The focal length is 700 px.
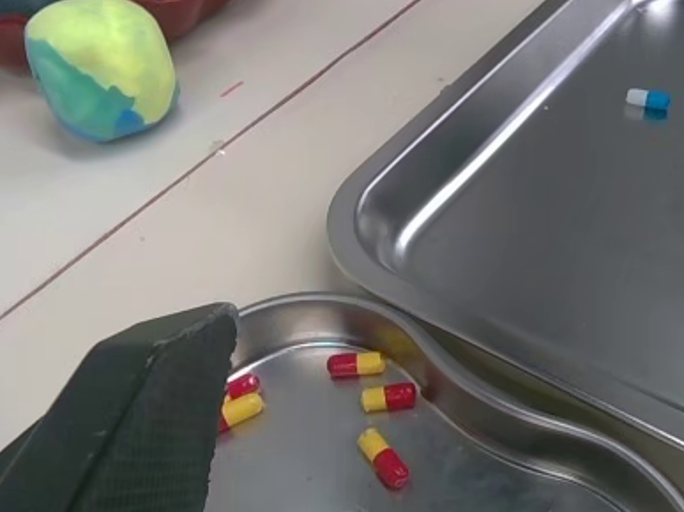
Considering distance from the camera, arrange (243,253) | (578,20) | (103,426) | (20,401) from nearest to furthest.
(103,426)
(20,401)
(243,253)
(578,20)

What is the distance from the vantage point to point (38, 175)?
0.352m

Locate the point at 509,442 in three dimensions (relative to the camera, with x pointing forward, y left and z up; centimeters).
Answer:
(20.2, -5.0, -5.6)

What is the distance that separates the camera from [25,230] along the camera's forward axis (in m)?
0.323

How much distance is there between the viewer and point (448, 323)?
0.220 meters

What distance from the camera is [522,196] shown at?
11.21 inches

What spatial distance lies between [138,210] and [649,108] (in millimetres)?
238

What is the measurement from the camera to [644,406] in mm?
187

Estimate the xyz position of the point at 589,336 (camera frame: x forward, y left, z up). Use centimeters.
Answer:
(22.9, -8.4, -2.8)

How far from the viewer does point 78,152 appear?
0.359 m

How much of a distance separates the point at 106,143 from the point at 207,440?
11.78 inches

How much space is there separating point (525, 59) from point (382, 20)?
0.108 m

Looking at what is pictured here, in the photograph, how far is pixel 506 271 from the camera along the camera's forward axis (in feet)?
0.845

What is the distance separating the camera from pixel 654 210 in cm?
26.5

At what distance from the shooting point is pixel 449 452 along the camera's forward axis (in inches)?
8.20

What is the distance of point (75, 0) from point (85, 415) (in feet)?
1.007

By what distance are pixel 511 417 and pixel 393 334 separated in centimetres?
4.9

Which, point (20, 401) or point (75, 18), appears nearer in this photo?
point (20, 401)

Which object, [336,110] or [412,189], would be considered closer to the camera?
[412,189]

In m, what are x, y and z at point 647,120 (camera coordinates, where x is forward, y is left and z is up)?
(0.305, -0.140, 0.062)

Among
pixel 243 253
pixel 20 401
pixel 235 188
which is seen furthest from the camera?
pixel 235 188

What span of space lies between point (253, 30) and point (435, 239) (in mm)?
214

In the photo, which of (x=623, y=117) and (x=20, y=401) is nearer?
(x=20, y=401)
